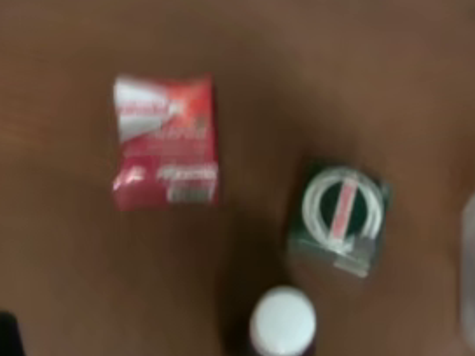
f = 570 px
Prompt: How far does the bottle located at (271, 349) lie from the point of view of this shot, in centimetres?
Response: 26.2 cm.

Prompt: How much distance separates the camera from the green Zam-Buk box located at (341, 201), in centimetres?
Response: 39.3 cm.

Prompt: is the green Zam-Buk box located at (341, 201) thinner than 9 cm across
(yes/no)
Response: Yes.

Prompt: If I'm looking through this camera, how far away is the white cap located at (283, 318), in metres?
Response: 0.269 m.

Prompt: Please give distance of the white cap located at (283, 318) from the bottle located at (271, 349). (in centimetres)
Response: 1.5 cm.

